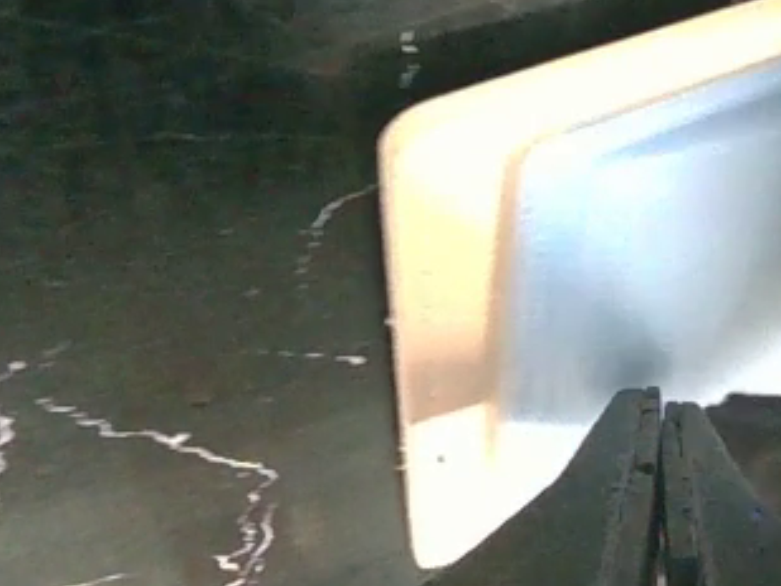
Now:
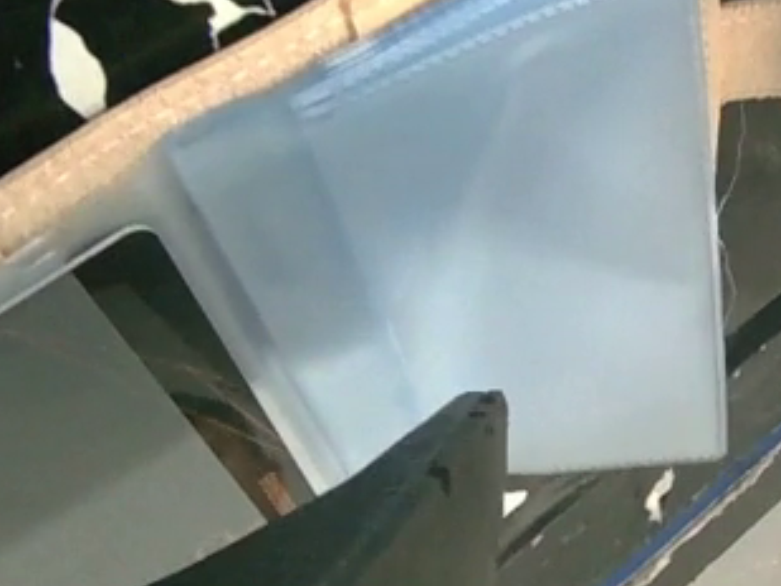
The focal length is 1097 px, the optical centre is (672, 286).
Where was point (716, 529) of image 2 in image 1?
out of view
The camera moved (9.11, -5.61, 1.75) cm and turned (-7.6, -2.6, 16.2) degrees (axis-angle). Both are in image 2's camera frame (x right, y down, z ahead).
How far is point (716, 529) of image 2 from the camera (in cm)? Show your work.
Match in image 1: out of view, so can't triangulate
Depth ≈ 37.1 cm
